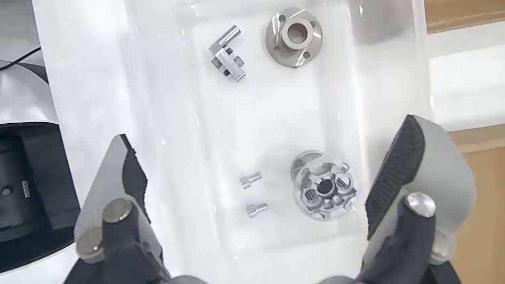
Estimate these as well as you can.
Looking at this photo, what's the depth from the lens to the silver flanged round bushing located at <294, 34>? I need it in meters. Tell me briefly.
Maybe 0.262 meters.
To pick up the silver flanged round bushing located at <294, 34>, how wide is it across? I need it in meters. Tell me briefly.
Best guess: 0.057 meters.
